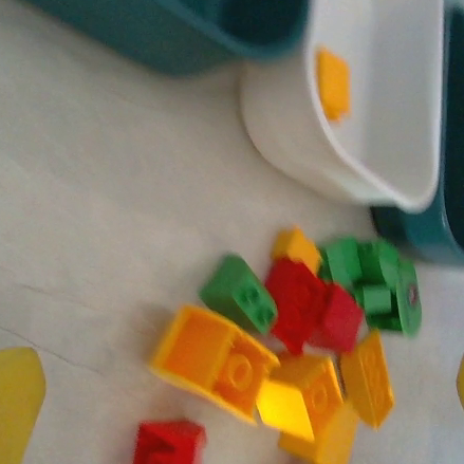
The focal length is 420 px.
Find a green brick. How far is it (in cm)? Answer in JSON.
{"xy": [235, 294], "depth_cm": 20.8}
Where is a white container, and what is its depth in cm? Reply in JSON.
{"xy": [375, 14], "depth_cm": 37.7}
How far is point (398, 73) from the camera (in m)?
0.354
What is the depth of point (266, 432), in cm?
25.3
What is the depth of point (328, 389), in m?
0.235
